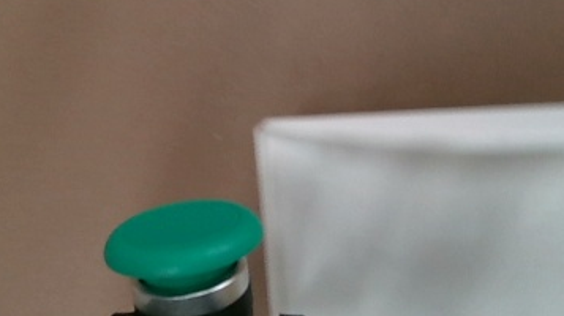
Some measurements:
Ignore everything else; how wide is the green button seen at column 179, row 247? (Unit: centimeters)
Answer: My estimate is 3.6 cm.
